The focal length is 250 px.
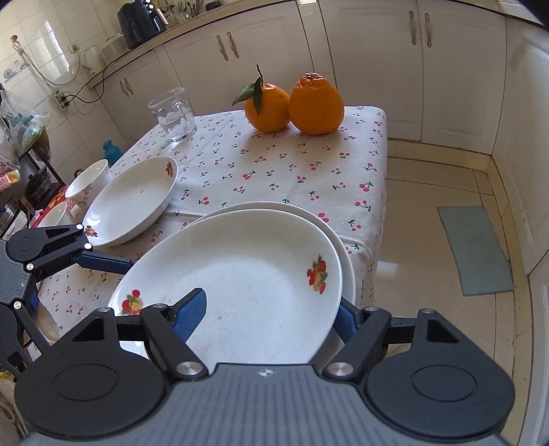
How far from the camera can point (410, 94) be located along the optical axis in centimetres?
81.4

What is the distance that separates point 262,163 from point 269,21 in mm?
910

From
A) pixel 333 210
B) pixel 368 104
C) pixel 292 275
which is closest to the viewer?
pixel 292 275

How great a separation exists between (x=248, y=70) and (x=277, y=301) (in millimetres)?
1195

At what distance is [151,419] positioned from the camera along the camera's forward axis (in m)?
0.04

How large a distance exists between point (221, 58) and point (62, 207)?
103.5cm

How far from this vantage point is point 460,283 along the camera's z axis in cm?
63.8

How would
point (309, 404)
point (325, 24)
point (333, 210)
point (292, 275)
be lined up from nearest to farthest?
point (309, 404), point (292, 275), point (333, 210), point (325, 24)

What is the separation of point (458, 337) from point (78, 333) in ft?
0.41

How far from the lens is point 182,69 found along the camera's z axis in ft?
3.65

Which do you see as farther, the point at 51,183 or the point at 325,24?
the point at 51,183

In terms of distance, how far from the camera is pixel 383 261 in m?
0.79

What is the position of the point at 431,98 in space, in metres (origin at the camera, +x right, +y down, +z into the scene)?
(0.684, -0.564, 0.776)

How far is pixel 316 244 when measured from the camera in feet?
0.51

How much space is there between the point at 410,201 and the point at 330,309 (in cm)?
97.1

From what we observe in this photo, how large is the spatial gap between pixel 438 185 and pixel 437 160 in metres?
0.17

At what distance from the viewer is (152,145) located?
0.52 meters

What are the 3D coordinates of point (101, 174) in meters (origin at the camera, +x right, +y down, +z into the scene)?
(-0.293, -0.110, 0.380)

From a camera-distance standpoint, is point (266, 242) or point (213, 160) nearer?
point (266, 242)

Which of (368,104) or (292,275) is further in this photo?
(368,104)

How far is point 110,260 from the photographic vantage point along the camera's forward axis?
0.19 metres

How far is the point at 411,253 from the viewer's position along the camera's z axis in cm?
76.8

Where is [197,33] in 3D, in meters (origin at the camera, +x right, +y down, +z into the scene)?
(-0.325, -0.972, 0.910)
